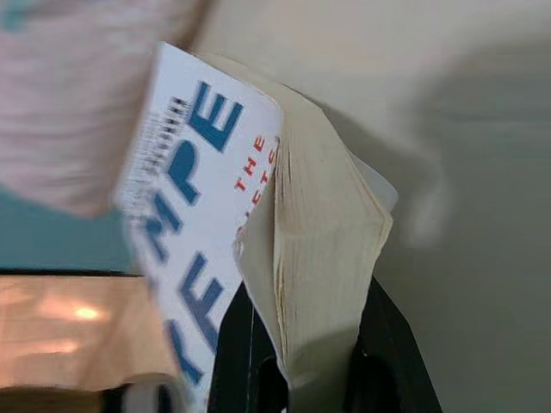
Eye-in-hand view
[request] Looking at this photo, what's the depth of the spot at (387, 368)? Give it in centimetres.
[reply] 6.1 centimetres
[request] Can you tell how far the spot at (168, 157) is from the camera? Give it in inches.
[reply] 6.7 inches
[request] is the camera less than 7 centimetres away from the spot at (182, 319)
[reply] no
